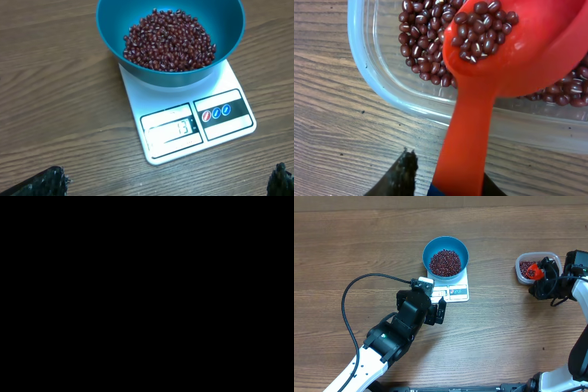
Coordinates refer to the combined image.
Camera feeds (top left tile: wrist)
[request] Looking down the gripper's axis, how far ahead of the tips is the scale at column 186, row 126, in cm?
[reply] 16.2 centimeters
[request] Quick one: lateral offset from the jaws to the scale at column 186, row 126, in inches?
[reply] Right: 0.8 inches
